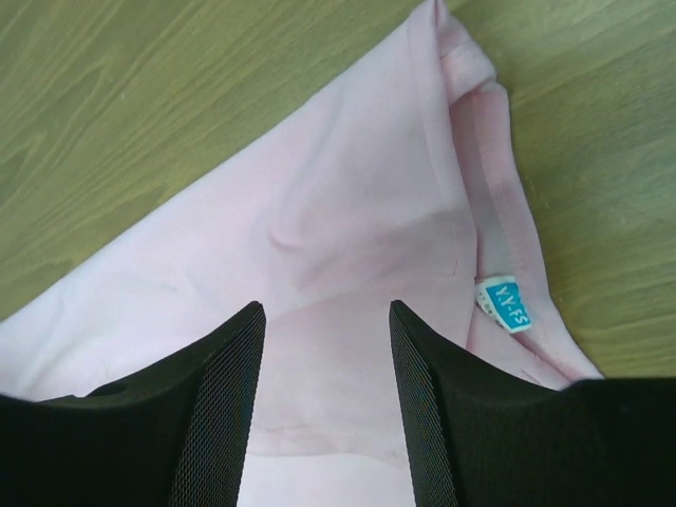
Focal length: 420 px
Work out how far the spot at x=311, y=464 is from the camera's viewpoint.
about 280 mm
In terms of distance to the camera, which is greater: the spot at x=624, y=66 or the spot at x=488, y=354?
the spot at x=488, y=354
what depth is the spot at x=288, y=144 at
about 187 mm
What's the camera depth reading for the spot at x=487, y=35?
about 145 mm
